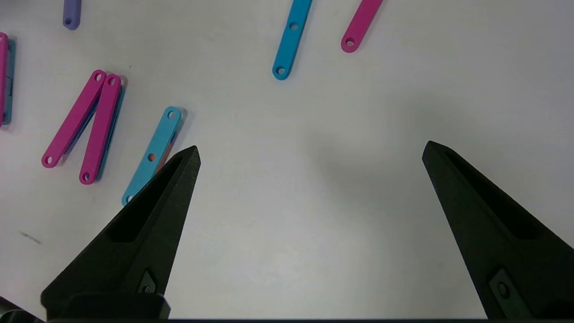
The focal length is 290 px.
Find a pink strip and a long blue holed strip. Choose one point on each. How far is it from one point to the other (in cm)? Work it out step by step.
Pink strip: at (70, 126), depth ≈ 33.4 cm
Long blue holed strip: at (285, 45), depth ≈ 30.5 cm
Offset in the image plane ≈ 26.1 cm
Depth offset = 33.4 - 30.5 = 2.9 cm
Total distance = √(offset in the image plane² + depth offset²) = √(26.1² + 2.9²) = 26.3 cm
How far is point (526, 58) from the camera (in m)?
0.268
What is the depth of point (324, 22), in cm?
30.8
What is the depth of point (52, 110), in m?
0.357
